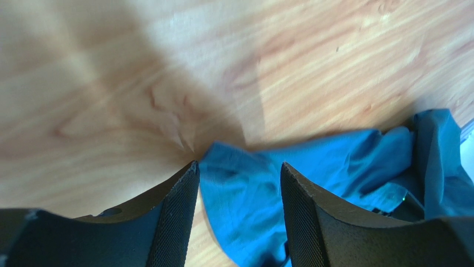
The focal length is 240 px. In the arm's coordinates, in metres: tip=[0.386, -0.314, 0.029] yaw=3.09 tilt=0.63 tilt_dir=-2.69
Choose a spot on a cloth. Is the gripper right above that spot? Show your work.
Cloth: pixel (374, 167)
Going straight down, the gripper lands at: (229, 156)
Error right in the image: about 0.189 m
Error up in the image: about -0.087 m
Image right, in the arm's axes = (cos(yaw), sin(yaw)) = (cos(3.09), sin(3.09)) = (-0.999, 0.052)
Image up, in the arm's axes = (-sin(yaw), cos(yaw)) = (-0.052, -0.999)
Move = error right * image right + error up * image up = 0.189 * (-0.999, 0.052) + (-0.087) * (-0.052, -0.999) = (-0.184, 0.097) m
Goal = tip + move = (0.386, -0.314) + (-0.184, 0.097) = (0.202, -0.217) m
Distance to move = sqrt((-0.184)^2 + 0.097^2) = 0.208 m
Lined up (within 0.02 m)? 0.208 >= 0.02, so no
